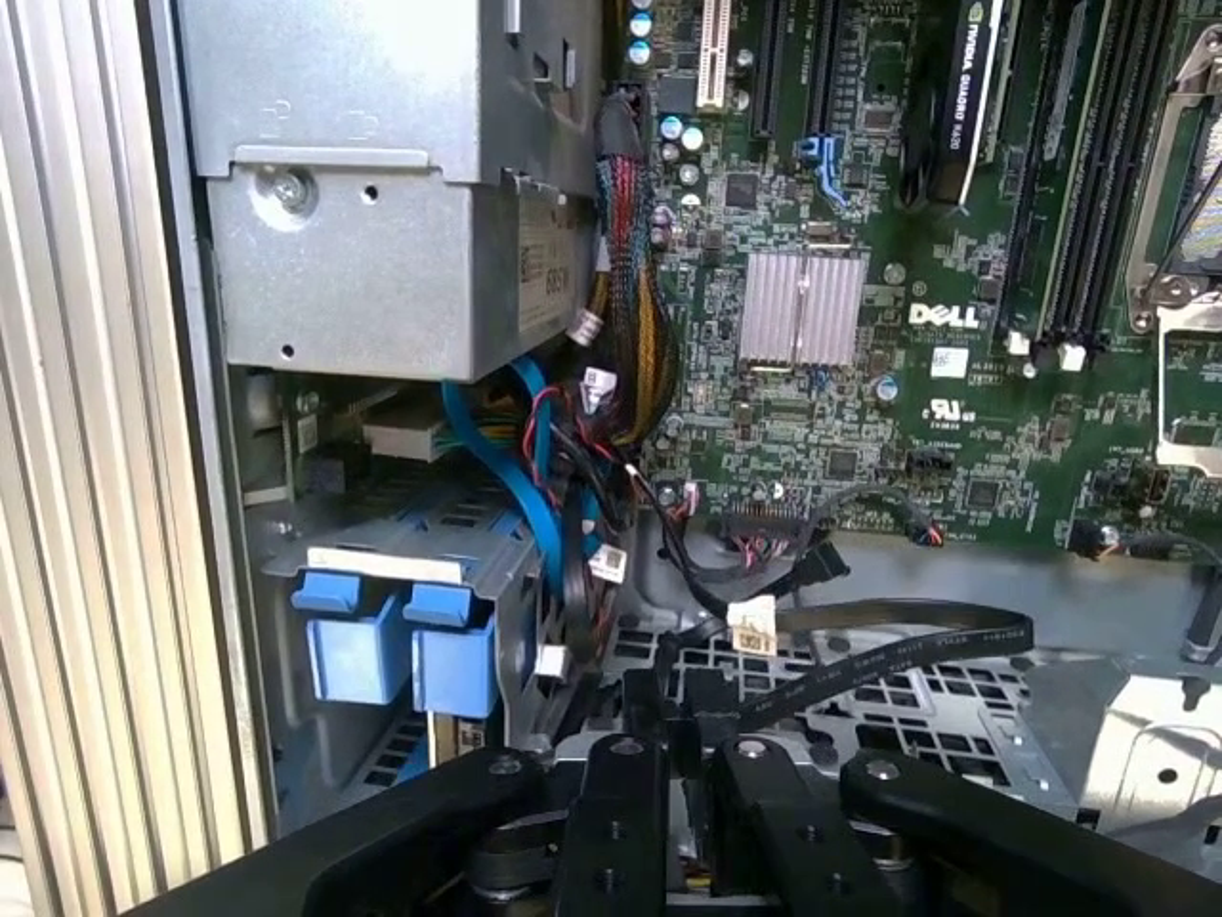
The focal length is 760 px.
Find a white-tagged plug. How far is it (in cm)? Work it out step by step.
Pixel: (749, 623)
Edge pixels: (728, 627), (776, 625)
Span in the image = sqrt((776 - 728)^2 + (627 - 625)^2) = 48 px
True span ≈ 1.4 cm
Depth = focal length * true span / span in the image = 760 * 1.4 / 48 = 22.2 cm
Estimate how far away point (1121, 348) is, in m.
0.282
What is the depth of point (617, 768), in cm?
10.5
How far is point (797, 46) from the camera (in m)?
0.267
